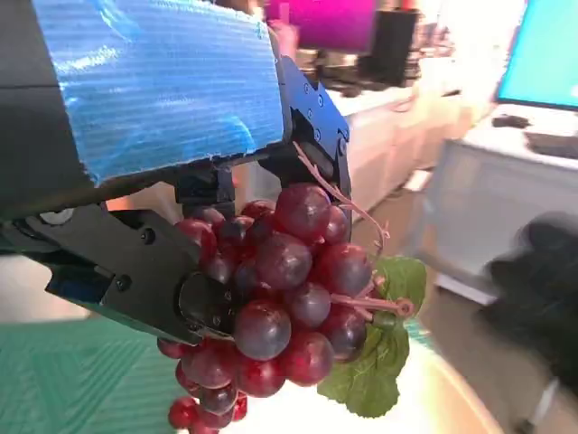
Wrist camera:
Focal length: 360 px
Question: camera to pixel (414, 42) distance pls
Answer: I'd estimate 179.3 centimetres.

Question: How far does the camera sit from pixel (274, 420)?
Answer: About 31.0 centimetres.

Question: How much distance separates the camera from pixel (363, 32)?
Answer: Estimated at 165.1 centimetres.

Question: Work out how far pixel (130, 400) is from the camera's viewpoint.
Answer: Approximately 31.5 centimetres.

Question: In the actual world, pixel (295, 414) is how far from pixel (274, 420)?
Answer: My estimate is 2.1 centimetres.

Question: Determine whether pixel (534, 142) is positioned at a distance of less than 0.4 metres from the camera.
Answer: no

